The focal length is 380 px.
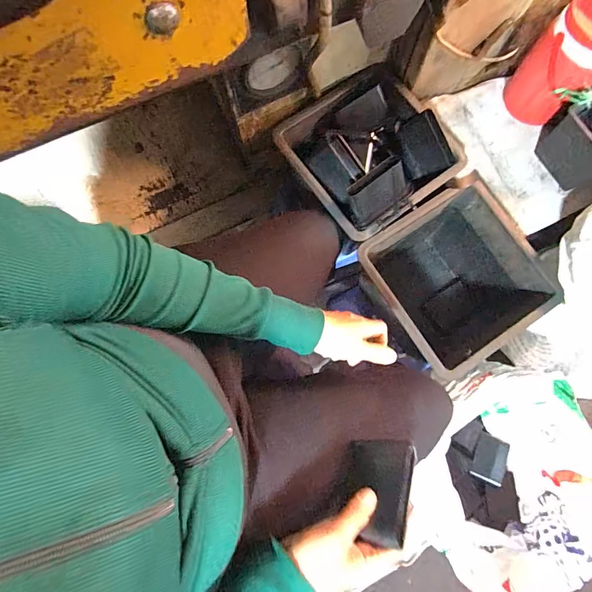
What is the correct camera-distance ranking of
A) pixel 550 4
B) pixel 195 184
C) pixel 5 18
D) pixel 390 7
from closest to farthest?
pixel 5 18, pixel 390 7, pixel 550 4, pixel 195 184

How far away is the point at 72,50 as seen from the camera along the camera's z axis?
0.30 m

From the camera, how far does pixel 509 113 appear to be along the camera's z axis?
0.70 m

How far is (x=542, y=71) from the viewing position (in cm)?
61.1

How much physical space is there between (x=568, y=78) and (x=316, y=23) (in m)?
0.47

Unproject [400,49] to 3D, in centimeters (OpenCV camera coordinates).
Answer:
(18.5, -43.5, 62.8)

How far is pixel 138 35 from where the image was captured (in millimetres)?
308

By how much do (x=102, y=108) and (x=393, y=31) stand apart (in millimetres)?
372

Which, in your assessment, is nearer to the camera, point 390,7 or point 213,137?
point 390,7

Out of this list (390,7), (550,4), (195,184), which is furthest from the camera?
(195,184)

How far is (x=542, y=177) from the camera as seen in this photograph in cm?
69.1

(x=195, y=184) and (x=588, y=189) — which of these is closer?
(x=588, y=189)

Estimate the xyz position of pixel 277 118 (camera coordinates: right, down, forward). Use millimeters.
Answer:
(-34, -338, 694)

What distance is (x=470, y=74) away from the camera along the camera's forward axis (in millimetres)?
714

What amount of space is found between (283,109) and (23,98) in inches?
17.84

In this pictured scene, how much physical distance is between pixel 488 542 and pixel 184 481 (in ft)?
2.68

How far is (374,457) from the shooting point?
45.7 cm

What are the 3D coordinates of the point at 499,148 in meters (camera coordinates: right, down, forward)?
(0.401, -0.291, 0.704)

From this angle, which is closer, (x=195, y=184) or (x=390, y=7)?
(x=390, y=7)

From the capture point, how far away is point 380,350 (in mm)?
472

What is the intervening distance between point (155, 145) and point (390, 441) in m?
0.73

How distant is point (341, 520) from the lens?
0.38 m

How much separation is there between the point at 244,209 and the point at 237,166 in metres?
0.11
